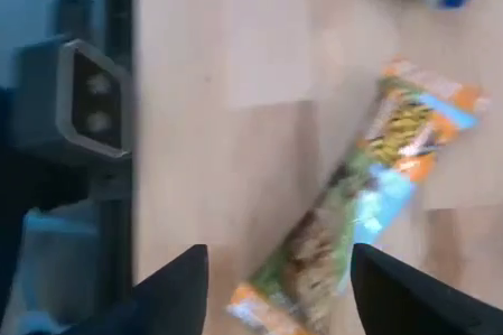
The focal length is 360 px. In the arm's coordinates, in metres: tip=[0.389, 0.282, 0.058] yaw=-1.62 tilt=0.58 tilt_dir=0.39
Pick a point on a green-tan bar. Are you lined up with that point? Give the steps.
Green-tan bar: pixel (329, 257)
Going straight down, the gripper lands at: (303, 256)
Gap right in the picture ~ 0.011 m
Gap up in the picture ~ 0.000 m
Picture right, in the arm's axes = (cos(yaw), sin(yaw)) = (cos(-1.62), sin(-1.62)) = (-0.049, -0.999)
Picture up, in the arm's axes = (-sin(yaw), cos(yaw)) = (0.999, -0.049)
Move = gap right * picture right + gap up * picture up = 0.011 * (-0.049, -0.999) + 0.000 * (0.999, -0.049) = (-0.001, -0.011) m
New position = tip + move = (0.389, 0.282) + (-0.001, -0.011) = (0.388, 0.271) m
Distance to move = sqrt((-0.001)**2 + (-0.011)**2) = 0.011 m
Lined up (within 0.02 m)? 0.011 < 0.02, so yes
